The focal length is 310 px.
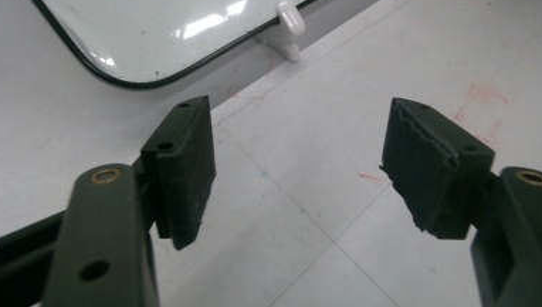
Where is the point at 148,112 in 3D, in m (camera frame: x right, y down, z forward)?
(-0.074, -0.025, 0.188)

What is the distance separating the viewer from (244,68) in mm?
209

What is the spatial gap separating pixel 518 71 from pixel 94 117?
290 mm

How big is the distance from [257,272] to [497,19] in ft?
0.909

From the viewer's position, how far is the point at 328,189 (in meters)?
0.165

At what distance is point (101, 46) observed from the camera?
148 millimetres

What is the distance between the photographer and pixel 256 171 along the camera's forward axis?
16.9 cm

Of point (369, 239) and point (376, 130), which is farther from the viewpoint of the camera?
point (376, 130)

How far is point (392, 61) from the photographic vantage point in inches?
8.52

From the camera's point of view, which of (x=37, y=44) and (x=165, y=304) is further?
(x=37, y=44)

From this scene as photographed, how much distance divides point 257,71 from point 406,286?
0.153 m

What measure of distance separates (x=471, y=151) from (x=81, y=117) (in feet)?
0.651

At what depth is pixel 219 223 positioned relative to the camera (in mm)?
154

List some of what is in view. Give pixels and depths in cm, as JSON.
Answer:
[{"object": "whiteboard", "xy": [156, 14], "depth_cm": 15.9}]

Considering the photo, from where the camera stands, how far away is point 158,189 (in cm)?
8.3

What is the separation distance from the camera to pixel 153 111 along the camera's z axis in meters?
0.189

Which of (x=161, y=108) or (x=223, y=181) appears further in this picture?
(x=161, y=108)

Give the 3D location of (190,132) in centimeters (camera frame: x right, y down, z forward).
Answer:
(-2.3, -0.6, 9.0)
